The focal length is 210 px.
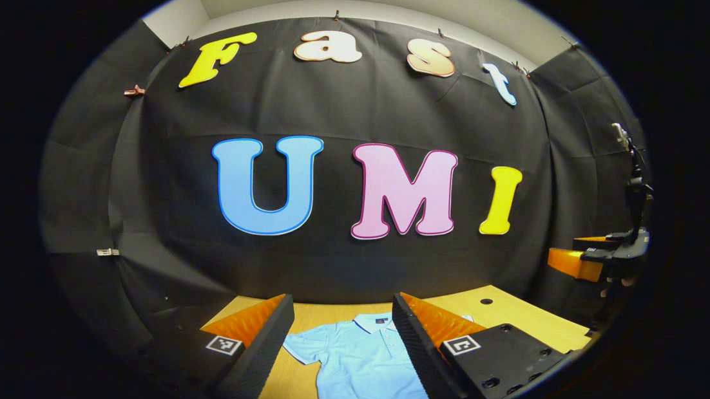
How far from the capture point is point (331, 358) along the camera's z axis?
0.363 m

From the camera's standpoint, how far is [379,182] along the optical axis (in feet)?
1.948

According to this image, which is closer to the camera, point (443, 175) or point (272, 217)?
point (272, 217)

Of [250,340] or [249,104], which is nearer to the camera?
[250,340]

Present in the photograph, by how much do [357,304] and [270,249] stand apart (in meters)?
0.393

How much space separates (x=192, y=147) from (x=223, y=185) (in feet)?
0.643

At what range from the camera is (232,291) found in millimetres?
616

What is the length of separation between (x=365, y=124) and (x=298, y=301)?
2.362 ft

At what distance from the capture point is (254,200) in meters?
0.542

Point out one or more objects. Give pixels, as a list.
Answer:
- bench [512,309]
- shirt [364,374]

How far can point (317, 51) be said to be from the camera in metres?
0.542

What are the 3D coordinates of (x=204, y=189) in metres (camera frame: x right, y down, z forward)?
(-0.454, -0.038, 0.512)

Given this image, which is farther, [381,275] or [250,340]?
[381,275]

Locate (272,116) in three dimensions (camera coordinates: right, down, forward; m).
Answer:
(-0.241, -0.279, 0.537)

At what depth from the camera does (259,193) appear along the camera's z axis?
1.783 feet

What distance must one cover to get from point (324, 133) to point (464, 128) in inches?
19.06

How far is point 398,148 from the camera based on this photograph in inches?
23.61

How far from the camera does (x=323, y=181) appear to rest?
1.883 ft
